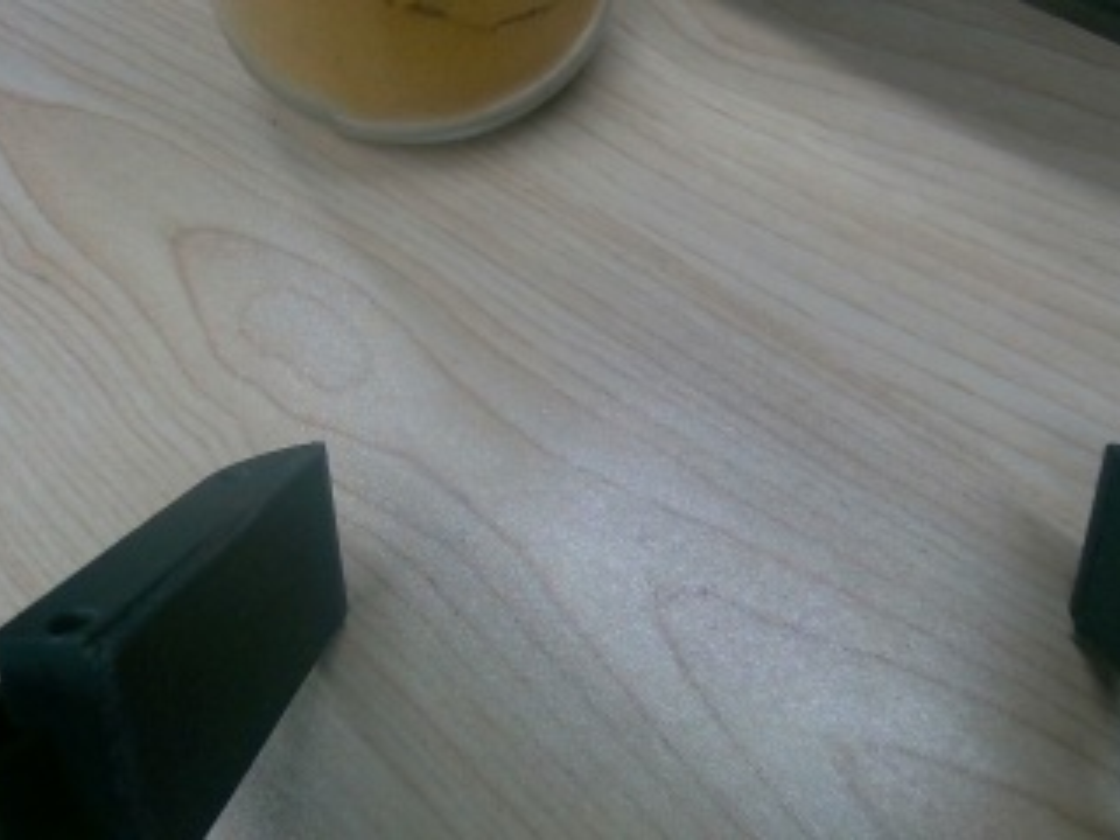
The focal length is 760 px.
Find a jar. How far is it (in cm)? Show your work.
Location: (414, 71)
Opposite edges: (250, 71), (575, 71)
Size in the image = 575 − 250 = 325 px
Actual size ≈ 4.9 cm
Distance from the camera = focal length × actual size ÷ size in the image = 760 × 4.9 ÷ 325 = 11.5 cm
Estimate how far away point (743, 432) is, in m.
0.103
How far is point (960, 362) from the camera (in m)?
0.108
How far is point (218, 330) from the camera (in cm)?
11.1
